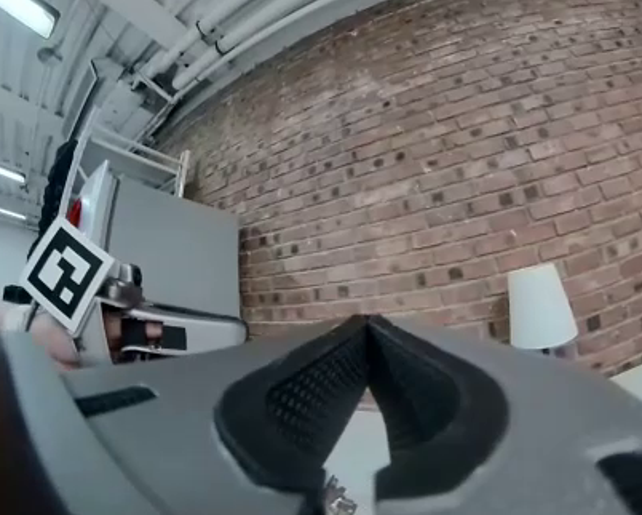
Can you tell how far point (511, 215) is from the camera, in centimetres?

53.8 cm.

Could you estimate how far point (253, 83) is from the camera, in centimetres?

123.0 cm.

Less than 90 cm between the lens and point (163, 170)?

No.

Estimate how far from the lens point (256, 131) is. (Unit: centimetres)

113.8 cm.

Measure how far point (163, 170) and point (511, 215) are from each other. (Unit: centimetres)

167.0 cm.

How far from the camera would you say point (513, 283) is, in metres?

0.454 m.

